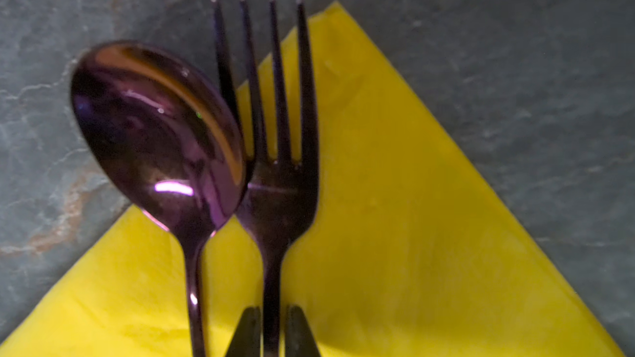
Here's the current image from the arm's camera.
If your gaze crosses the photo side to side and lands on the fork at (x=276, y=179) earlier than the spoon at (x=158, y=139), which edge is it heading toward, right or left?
Left
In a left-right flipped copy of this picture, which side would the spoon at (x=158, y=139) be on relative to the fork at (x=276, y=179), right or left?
Right
